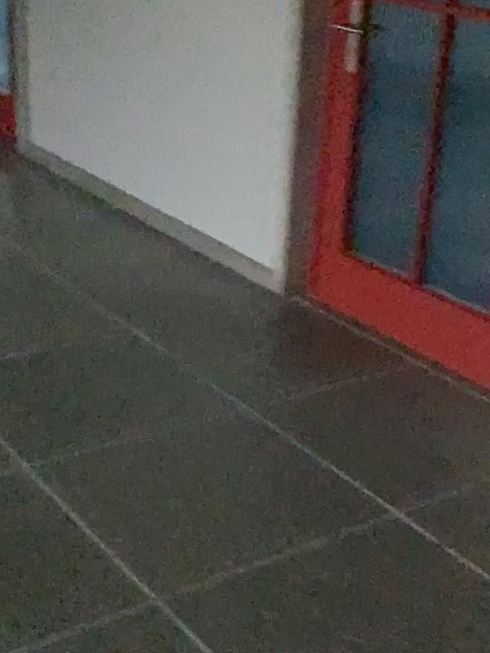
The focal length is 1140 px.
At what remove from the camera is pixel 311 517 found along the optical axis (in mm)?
2789

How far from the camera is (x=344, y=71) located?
386cm

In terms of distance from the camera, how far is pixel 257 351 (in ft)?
12.2

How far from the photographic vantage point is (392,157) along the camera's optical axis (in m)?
3.74

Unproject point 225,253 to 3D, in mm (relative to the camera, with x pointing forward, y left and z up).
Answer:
(4501, 75, 284)

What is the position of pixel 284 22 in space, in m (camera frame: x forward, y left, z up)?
(4.00, -0.14, 1.06)

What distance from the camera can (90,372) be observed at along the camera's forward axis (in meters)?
3.49

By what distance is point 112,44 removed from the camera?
497 centimetres

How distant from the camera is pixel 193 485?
9.53ft

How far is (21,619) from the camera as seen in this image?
7.77 ft

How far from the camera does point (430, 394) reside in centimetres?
345
